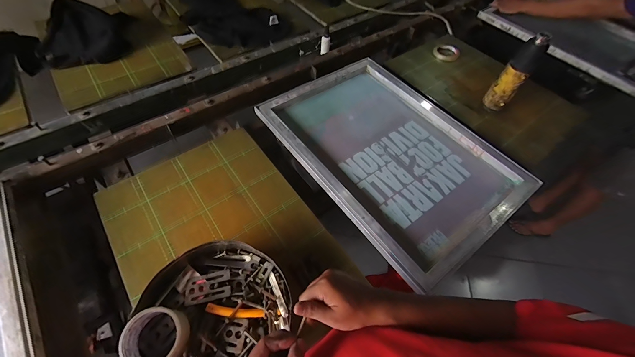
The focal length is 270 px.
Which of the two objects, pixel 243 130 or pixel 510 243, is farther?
pixel 510 243

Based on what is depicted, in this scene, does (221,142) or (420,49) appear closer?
(221,142)

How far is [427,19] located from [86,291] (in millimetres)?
1624

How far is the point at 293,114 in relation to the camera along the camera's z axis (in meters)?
0.825

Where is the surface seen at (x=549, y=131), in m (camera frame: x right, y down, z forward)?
(0.714, -0.145, 0.836)

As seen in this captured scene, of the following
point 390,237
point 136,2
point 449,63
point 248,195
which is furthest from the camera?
point 136,2

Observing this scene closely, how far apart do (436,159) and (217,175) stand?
59.8 cm

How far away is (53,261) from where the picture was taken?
56.4 cm

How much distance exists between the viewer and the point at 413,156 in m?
0.763

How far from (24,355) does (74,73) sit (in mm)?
827

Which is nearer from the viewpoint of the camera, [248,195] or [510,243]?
[248,195]

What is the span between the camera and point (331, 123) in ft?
2.658

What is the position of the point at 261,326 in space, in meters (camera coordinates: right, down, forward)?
(-0.097, 0.258, 0.474)

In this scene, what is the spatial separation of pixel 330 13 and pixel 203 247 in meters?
1.199

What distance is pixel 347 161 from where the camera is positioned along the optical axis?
0.746m

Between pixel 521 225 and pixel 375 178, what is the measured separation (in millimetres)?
1432

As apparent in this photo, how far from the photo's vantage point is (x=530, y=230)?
1650mm

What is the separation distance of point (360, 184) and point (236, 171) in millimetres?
324

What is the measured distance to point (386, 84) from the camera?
36.28 inches

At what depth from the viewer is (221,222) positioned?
0.628 m

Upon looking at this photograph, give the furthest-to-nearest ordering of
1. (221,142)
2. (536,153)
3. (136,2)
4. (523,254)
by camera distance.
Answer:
(523,254) → (136,2) → (536,153) → (221,142)

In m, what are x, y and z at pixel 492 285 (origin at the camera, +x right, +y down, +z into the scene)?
(1.028, 0.626, 1.594)

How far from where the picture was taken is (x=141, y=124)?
2.409 ft
